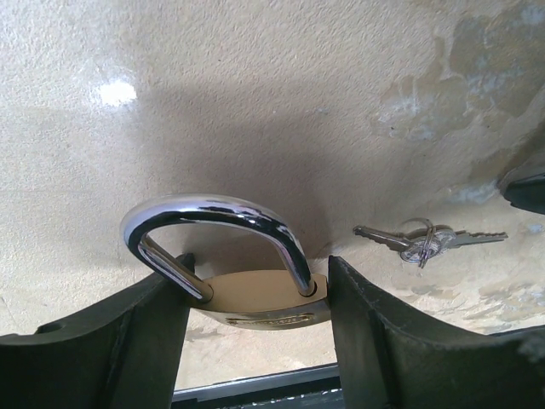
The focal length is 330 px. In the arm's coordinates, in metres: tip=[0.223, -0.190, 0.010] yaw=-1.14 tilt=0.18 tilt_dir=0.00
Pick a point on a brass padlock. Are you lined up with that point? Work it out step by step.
Brass padlock: pixel (264, 305)
Spot straight below the gripper: (259, 262)
Gap right in the image ~ 0.000 m
Gap up in the image ~ 0.005 m (measured in the arm's xy plane; from this camera angle, the point appears below the landing spot)
Image right, in the arm's axes = (cos(yaw), sin(yaw)) = (cos(-1.14), sin(-1.14)) = (0.418, -0.909)
Image up, in the arm's axes = (-sin(yaw), cos(yaw)) = (0.909, 0.418)
Move = gap right * image right + gap up * image up = 0.000 * (0.418, -0.909) + 0.005 * (0.909, 0.418) = (0.005, 0.002) m
Target = tip + move = (0.223, -0.190) + (0.005, 0.002) = (0.228, -0.188) m
Distance to move = sqrt(0.005**2 + 0.002**2) = 0.005 m
Lined up (within 0.02 m)? 0.005 < 0.02, so yes
